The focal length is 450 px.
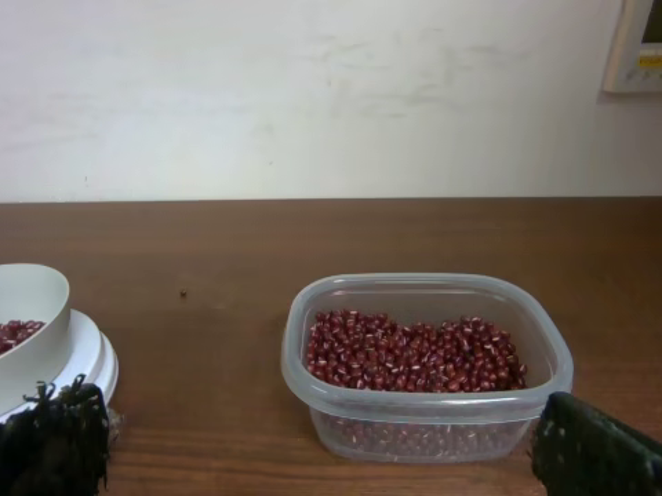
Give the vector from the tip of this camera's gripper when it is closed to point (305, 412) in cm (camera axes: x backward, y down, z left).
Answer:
(-21.2, 7.8, 1.7)

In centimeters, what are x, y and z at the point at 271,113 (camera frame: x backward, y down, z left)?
(-57.2, -17.2, 7.7)

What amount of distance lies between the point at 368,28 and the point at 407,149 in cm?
15.6

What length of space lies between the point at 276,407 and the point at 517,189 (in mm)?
465

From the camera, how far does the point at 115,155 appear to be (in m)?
0.604

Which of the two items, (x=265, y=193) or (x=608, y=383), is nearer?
(x=608, y=383)

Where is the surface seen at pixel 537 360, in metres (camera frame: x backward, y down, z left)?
(-0.268, 0.067, -0.123)

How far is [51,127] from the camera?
1.926ft

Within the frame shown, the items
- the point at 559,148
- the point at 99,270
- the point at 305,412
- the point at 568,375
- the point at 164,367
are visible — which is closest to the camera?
the point at 568,375

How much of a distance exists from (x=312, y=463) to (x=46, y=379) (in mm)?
172

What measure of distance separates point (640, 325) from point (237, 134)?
0.488 m

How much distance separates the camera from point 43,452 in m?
0.075

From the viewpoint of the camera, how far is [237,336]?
1.239 ft

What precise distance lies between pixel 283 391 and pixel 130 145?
434 millimetres

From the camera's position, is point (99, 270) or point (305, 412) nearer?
point (305, 412)

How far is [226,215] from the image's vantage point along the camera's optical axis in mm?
586

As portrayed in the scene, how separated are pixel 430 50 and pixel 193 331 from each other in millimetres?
413

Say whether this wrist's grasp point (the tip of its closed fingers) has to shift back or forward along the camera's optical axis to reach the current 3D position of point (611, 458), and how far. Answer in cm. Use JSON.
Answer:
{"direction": "back", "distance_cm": 2.3}

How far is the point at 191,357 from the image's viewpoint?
35.7 centimetres

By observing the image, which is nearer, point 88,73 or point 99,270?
point 99,270

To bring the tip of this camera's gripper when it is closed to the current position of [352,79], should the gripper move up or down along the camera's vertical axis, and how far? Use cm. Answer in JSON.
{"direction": "up", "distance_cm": 24.2}

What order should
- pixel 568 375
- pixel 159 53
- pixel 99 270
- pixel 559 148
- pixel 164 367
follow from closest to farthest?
pixel 568 375 → pixel 164 367 → pixel 99 270 → pixel 159 53 → pixel 559 148

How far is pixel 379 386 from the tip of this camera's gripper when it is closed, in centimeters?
17.4

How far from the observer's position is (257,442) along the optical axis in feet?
0.942

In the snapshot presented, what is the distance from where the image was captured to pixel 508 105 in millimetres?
558

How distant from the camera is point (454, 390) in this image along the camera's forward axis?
0.882 ft

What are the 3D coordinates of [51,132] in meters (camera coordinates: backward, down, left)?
(-0.590, -0.154, 0.373)
